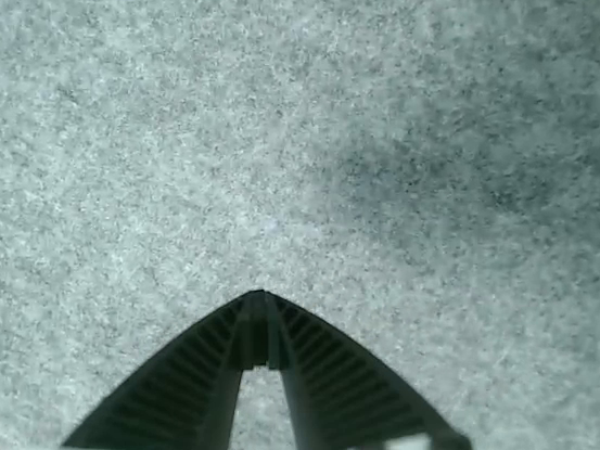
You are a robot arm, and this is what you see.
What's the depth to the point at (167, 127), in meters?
0.172 meters
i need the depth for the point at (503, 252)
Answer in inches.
6.8 inches
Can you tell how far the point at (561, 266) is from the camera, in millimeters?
172 millimeters
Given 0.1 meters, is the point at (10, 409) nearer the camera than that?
no
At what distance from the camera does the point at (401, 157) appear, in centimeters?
16.8 centimeters
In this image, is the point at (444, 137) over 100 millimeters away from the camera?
yes
